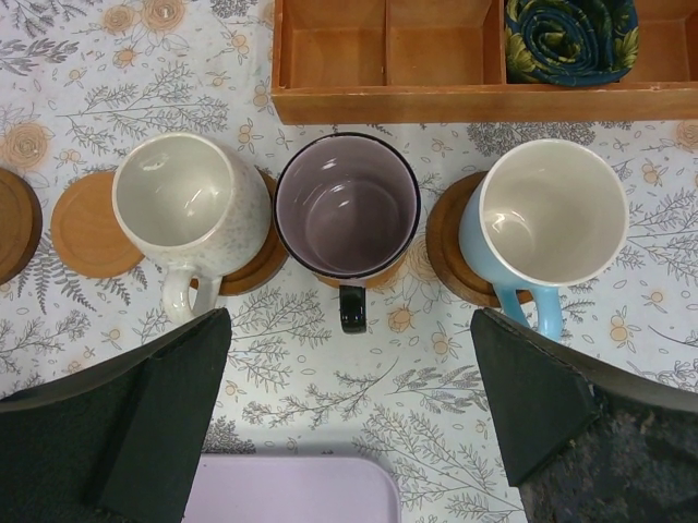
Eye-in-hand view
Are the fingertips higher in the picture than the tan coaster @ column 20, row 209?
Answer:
No.
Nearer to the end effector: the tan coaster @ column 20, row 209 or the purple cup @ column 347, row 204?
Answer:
The purple cup.
